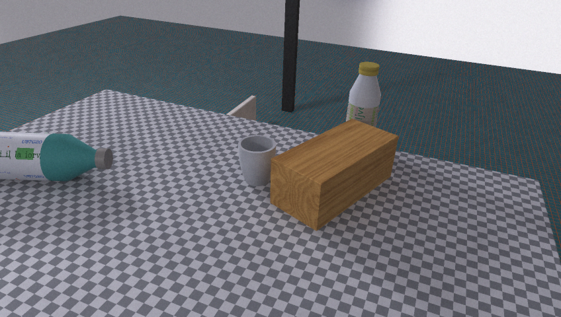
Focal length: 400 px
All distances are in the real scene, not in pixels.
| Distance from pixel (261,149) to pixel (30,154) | 314 mm |
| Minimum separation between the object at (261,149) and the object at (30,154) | 185 mm |
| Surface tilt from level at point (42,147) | 37° |
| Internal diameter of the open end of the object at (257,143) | 47 mm |
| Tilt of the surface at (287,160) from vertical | 90° |
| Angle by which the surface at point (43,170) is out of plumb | 3° |
